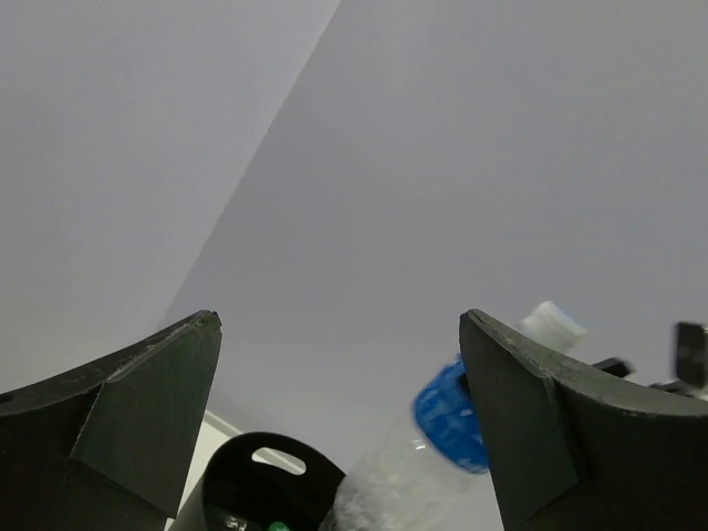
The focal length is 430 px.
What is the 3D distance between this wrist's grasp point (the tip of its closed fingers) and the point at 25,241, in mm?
379

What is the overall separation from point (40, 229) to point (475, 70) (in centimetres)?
61.7

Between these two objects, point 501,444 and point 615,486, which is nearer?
point 615,486

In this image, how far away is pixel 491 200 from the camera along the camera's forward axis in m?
0.710

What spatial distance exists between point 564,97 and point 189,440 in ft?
2.394

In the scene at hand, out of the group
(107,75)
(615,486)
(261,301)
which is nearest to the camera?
(615,486)

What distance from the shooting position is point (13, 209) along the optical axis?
35.9cm

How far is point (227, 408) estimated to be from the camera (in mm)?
829

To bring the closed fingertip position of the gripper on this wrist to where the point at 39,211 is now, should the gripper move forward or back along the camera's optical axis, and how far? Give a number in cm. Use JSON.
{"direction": "forward", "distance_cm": 23.4}

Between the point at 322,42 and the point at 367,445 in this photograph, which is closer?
the point at 322,42

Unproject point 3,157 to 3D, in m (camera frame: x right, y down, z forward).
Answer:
(-0.270, -0.087, 0.327)

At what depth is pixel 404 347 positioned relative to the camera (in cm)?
77.5

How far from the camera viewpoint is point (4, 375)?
17.34 inches

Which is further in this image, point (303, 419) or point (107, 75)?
point (303, 419)

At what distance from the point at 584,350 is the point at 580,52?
1.584ft

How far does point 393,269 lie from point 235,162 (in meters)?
0.315

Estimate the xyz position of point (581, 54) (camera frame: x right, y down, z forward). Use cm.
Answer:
(34.1, -33.0, 65.0)

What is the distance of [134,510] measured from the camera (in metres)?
0.093

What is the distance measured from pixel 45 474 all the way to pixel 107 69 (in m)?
0.425

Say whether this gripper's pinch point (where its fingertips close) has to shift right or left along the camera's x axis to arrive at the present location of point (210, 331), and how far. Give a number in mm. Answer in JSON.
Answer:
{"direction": "left", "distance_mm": 42}

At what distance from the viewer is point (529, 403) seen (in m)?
0.094

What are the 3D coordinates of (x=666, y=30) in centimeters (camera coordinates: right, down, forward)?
(45.5, -35.5, 63.0)

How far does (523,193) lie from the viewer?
70.3cm

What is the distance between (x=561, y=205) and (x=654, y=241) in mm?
165

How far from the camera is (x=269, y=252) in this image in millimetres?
761

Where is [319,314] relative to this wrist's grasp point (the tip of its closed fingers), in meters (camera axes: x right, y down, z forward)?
(-0.062, 0.061, 0.626)

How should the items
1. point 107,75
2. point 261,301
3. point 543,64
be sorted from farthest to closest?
point 261,301, point 543,64, point 107,75
